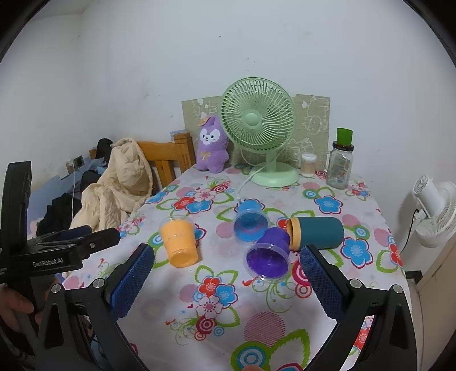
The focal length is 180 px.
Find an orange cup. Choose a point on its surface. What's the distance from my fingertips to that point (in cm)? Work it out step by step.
Where the fingertips would meet: pixel (228, 243), depth: about 12.9 cm
Orange cup: pixel (179, 242), depth: about 29.4 cm
Forward = object depth - fingertip depth = 29.4 - 12.9 = 16.5 cm
Right of the fingertips: about -8.4 cm
Down from the fingertips: about 4.6 cm
Distance = sqrt(forward^2 + right^2 + down^2) = sqrt(16.5^2 + (-8.4)^2 + 4.6^2) = 19.1 cm
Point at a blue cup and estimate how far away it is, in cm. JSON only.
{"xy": [251, 223], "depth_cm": 38.9}
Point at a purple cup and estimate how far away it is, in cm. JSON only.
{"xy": [269, 255], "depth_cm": 30.4}
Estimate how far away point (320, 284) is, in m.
0.08
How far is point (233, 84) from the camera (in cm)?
40.1
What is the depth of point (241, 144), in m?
0.51
